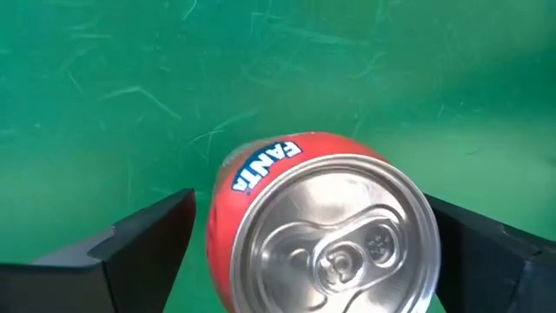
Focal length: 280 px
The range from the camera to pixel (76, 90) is 17 cm.
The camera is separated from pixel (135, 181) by 18 cm.
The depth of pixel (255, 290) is 7 cm.
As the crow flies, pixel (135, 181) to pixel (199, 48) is 9 cm.
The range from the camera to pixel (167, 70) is 18 cm.
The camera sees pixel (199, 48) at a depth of 18 cm.
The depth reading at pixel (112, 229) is 7 cm.
